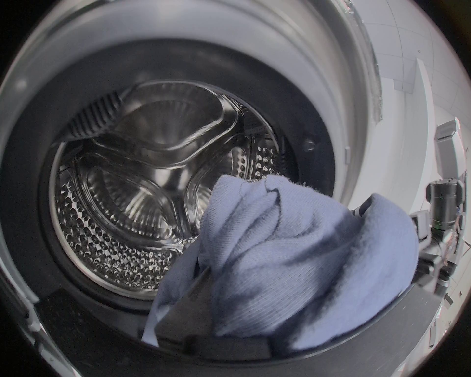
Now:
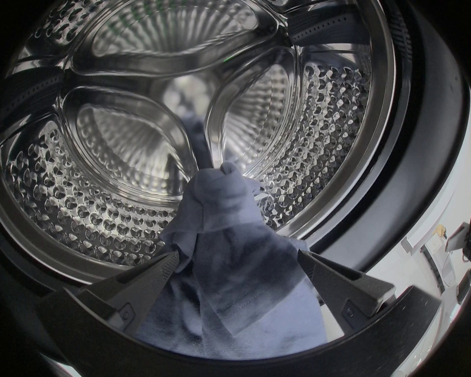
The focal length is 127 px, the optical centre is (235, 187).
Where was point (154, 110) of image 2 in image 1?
[150, 185]
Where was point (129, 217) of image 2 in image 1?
[124, 254]
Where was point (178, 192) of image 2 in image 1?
[161, 237]
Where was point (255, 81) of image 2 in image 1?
[218, 164]
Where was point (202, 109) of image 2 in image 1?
[181, 185]
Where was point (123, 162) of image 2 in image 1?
[122, 213]
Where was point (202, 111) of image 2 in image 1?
[181, 187]
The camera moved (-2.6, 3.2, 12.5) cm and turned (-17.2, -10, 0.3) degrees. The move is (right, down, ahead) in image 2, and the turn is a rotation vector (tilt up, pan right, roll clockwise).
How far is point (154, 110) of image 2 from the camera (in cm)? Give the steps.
Match in image 1: (150, 185)
Lens distortion: too large to triangulate
Depth by eye ≈ 16.1 cm
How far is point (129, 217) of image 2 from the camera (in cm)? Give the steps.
Match in image 1: (124, 254)
Lens distortion: too large to triangulate
Depth by eye ≈ 21.2 cm
